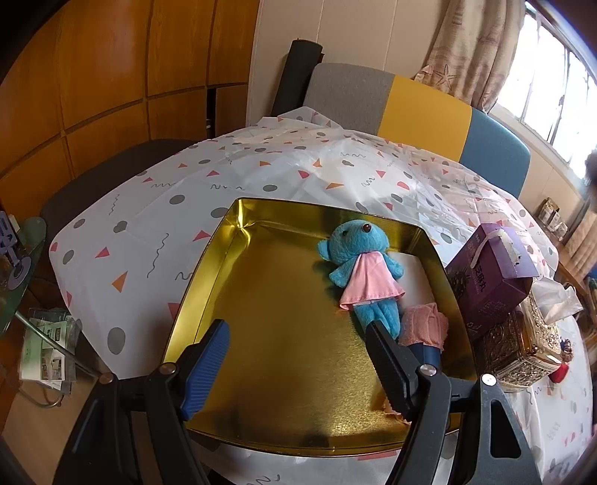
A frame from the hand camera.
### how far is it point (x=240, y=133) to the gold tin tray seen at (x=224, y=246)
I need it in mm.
636 mm

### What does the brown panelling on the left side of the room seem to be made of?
Wood, or a wood-look finish.

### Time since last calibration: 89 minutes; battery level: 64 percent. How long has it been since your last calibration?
It has been 89 minutes since my last calibration.

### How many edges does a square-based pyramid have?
Eight edges.

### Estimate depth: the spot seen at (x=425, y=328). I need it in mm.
199 mm

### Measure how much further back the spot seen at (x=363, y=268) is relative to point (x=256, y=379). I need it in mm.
57 mm

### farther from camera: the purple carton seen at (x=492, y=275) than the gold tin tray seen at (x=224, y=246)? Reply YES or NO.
NO

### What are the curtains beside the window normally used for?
They are used to block or soften the light coming through the window.

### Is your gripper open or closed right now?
It is open.

